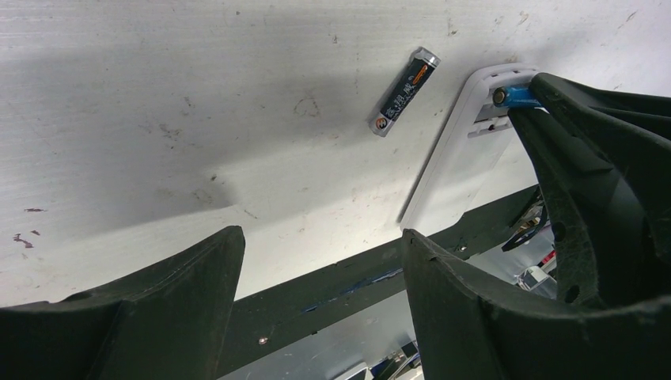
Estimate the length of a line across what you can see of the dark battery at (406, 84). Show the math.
True size ≈ 4.1 cm
Edge pixels: (373, 131), (430, 52)
Apparent size = √((430 - 373)² + (131 - 52)²) = 97 px
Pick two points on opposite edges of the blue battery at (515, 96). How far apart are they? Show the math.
True size ≈ 2.2 cm
Edge pixels: (492, 96), (534, 96)
Apparent size = 534 - 492 = 42 px
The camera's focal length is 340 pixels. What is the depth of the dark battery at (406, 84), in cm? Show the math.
Distance from the camera = focal length × true size / apparent size = 340 × 4.1 / 97 = 14.4 cm
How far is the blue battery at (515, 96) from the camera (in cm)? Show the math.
Distance from the camera = focal length × true size / apparent size = 340 × 2.2 / 42 = 17.8 cm
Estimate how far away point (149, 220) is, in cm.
14.3
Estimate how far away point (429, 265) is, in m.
0.105
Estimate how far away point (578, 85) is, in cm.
16.6
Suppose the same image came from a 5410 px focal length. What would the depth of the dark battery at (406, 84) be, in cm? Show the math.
Distance from the camera = focal length × true size / apparent size = 5410 × 4.1 / 97 = 228.7 cm
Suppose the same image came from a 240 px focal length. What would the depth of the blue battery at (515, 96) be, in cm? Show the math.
Distance from the camera = focal length × true size / apparent size = 240 × 2.2 / 42 = 12.6 cm
